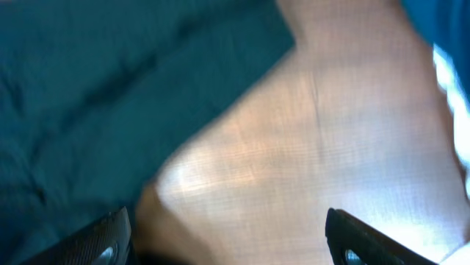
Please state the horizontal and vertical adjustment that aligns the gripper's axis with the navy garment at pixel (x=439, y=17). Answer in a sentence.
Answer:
Slide 184 mm right and 76 mm up.
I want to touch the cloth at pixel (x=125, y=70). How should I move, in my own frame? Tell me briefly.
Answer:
Looks like 117 mm left, 25 mm up and 186 mm forward.
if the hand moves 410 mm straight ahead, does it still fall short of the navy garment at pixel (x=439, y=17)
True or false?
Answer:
False
